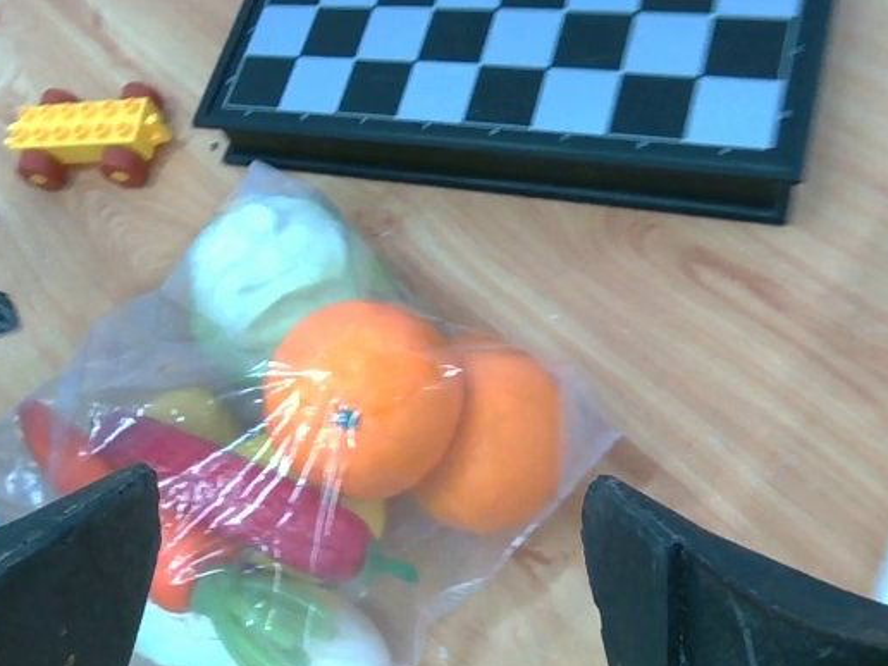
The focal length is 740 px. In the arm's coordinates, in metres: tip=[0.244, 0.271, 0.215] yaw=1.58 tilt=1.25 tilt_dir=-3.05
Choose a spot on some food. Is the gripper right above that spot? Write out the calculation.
Food: at (362, 382)
Going straight down, the gripper lands at: (501, 591)
Error right in the picture ≈ -0.030 m
Error up in the picture ≈ 0.059 m
Picture right, in the arm's axes = (cos(yaw), sin(yaw)) = (cos(1.58), sin(1.58)) = (-0.009, 1.000)
Picture up, in the arm's axes = (-sin(yaw), cos(yaw)) = (-1.000, -0.009)
Move = error right × picture right + error up × picture up = -0.030 × (-0.009, 1.000) + 0.059 × (-1.000, -0.009) = (-0.059, -0.031) m
Target = tip + move = (0.244, 0.271) + (-0.059, -0.031) = (0.185, 0.240) m
Distance to move = √((-0.059)² + (-0.031)²) = 0.067 m
Lined up (within 0.02 m)? 0.067 ≥ 0.02, so no
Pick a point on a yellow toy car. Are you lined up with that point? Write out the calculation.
Yellow toy car: at (69, 131)
Going straight down, the gripper lands at: (501, 591)
Error right in the picture ≈ -0.249 m
Error up in the picture ≈ 0.281 m
Picture right, in the arm's axes = (cos(yaw), sin(yaw)) = (cos(1.58), sin(1.58)) = (-0.009, 1.000)
Picture up, in the arm's axes = (-sin(yaw), cos(yaw)) = (-1.000, -0.009)
Move = error right × picture right + error up × picture up = -0.249 × (-0.009, 1.000) + 0.281 × (-1.000, -0.009) = (-0.279, -0.252) m
Target = tip + move = (0.244, 0.271) + (-0.279, -0.252) = (-0.035, 0.019) m
Distance to move = √((-0.279)² + (-0.252)²) = 0.376 m
Lined up (within 0.02 m)? 0.376 ≥ 0.02, so no
